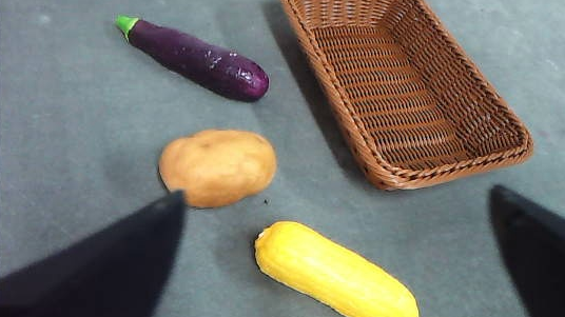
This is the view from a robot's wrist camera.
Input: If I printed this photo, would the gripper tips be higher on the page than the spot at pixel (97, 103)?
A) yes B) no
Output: B) no
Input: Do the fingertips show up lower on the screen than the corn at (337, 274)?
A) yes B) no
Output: B) no
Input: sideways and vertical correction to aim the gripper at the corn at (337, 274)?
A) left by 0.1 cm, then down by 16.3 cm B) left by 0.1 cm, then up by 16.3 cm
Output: A) left by 0.1 cm, then down by 16.3 cm
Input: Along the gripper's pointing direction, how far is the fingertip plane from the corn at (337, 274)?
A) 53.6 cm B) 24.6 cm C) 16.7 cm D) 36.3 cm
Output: C) 16.7 cm
